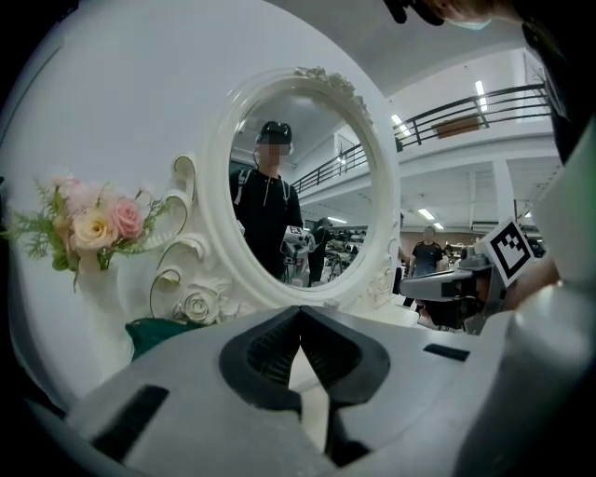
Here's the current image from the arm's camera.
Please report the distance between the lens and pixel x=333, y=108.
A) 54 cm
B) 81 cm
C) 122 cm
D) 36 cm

D)

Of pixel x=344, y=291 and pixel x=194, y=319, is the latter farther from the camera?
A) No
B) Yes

A)

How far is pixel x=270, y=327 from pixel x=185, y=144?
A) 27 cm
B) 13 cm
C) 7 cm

A)

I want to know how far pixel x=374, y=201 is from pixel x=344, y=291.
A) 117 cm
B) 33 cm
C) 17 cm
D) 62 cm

B)

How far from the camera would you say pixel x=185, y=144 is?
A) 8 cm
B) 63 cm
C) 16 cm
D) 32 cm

C)

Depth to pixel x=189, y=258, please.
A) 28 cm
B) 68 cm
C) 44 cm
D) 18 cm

D)

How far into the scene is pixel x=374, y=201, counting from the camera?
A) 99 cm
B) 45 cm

B)

